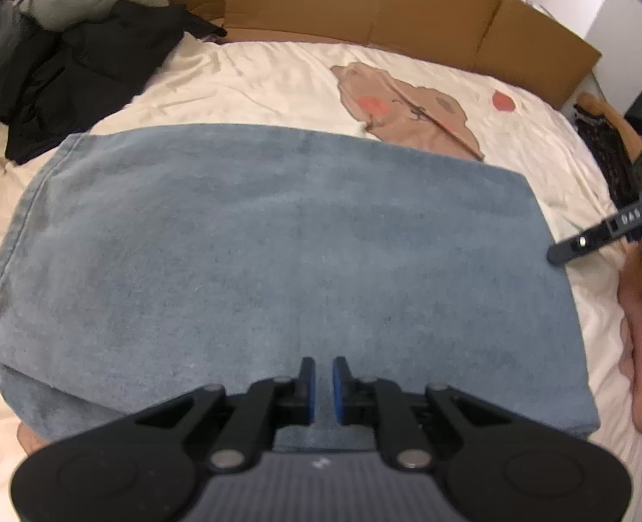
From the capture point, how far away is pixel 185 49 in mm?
347

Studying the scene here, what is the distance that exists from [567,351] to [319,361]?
0.219 m

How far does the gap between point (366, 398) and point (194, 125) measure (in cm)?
24.2

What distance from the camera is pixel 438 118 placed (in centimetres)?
37.0

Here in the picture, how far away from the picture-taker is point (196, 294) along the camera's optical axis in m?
0.184

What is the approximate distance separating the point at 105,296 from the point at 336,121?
0.910 ft

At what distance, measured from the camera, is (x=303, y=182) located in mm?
237

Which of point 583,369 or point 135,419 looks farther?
point 583,369

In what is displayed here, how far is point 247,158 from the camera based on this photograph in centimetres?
23.5

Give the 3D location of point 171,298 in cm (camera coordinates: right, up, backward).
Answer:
(-9.2, -2.1, -17.9)

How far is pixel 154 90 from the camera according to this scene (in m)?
0.310

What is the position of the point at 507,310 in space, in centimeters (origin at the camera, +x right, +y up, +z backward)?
(14.6, -3.6, -21.7)

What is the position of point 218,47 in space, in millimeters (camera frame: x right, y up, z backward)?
(-154, 327, -386)

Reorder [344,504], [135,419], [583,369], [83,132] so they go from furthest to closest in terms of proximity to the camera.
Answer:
[83,132] → [583,369] → [135,419] → [344,504]

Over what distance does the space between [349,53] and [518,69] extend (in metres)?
0.344

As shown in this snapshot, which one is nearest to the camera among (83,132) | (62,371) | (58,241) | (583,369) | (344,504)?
(344,504)

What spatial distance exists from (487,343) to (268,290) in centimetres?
15.6

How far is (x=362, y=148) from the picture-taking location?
0.261 meters

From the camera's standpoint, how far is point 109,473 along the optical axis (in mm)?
43

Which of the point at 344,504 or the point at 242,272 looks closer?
the point at 344,504

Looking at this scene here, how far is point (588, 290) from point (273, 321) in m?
0.331

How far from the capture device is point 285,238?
0.212 metres

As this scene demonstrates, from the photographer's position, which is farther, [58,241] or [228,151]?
[228,151]
